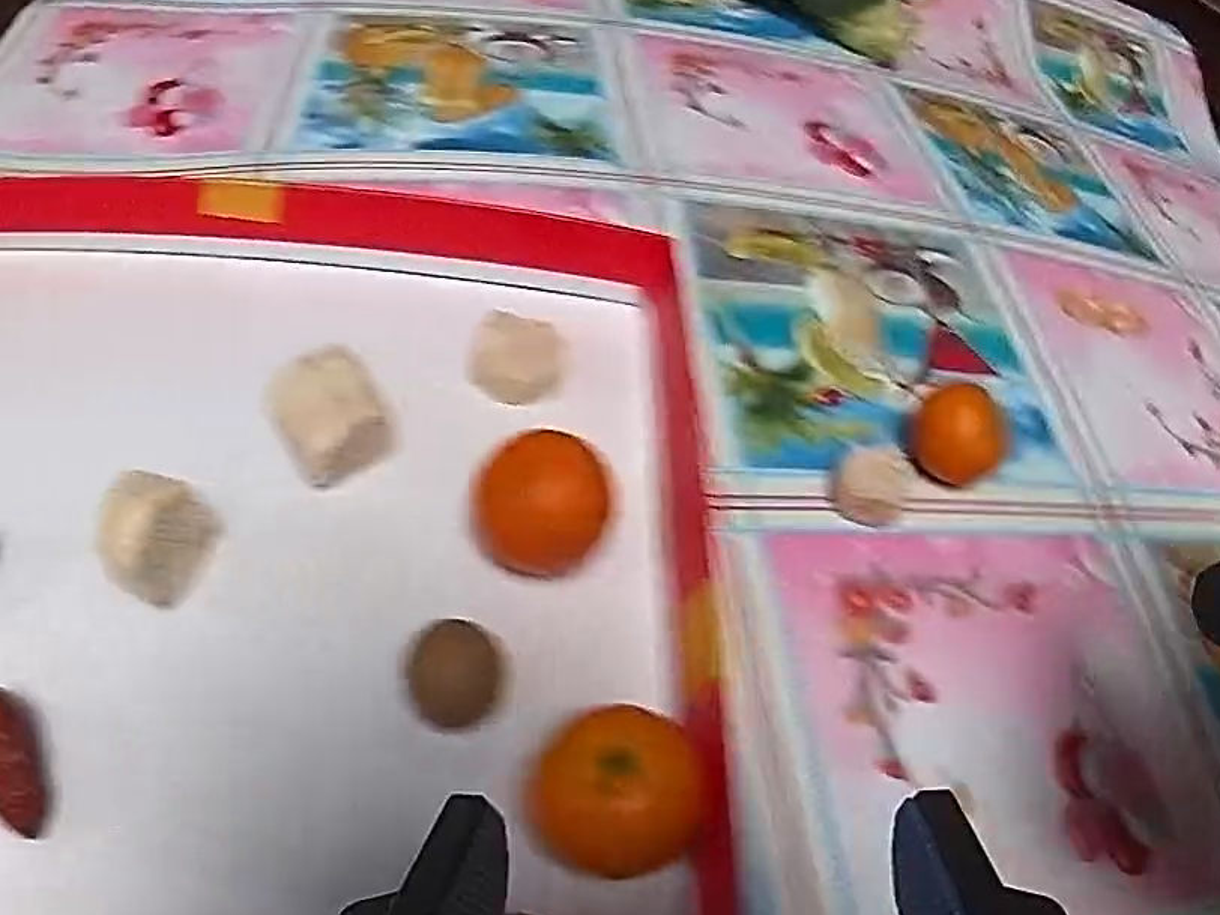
Judged by actual dimensions rather than image size, the smaller of the orange seen at (613, 800) and the brown round fruit seen at (455, 672) is the brown round fruit.
If the tray seen at (12, 346) were picked up and set down at the orange seen at (613, 800), it would have traveled across the image to the right.
In image terms, the vertical direction the tray seen at (12, 346) must move to reach the brown round fruit seen at (455, 672) is down.
If the robot picked up the brown round fruit seen at (455, 672), it would carry it to the tray seen at (12, 346) by moving it to the left in the frame.
In this shot, the vertical image direction of the orange seen at (613, 800) with respect to the tray seen at (12, 346) is down.
